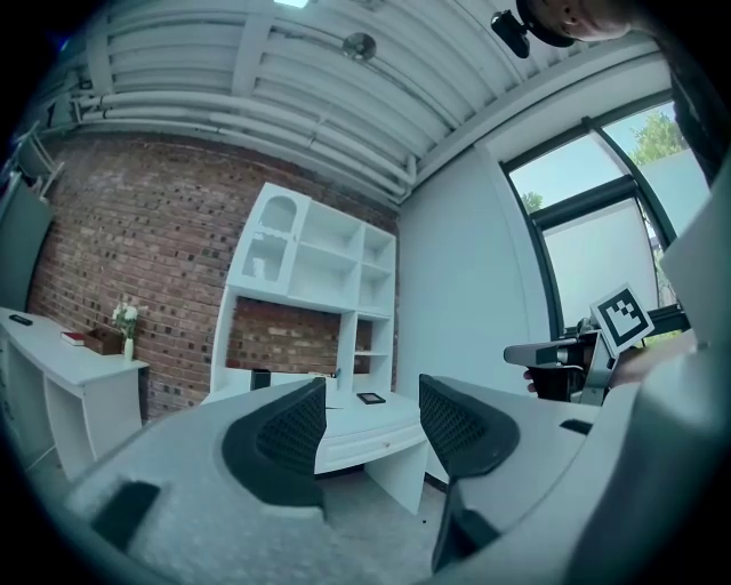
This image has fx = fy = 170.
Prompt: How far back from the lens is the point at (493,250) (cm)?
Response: 94.2 centimetres

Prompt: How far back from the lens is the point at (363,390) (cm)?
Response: 101.4 centimetres

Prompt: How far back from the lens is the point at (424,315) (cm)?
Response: 133.0 centimetres

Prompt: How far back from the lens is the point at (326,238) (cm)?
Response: 124.2 centimetres

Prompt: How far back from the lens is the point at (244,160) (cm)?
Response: 104.5 centimetres

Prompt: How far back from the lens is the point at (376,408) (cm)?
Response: 73.4 centimetres

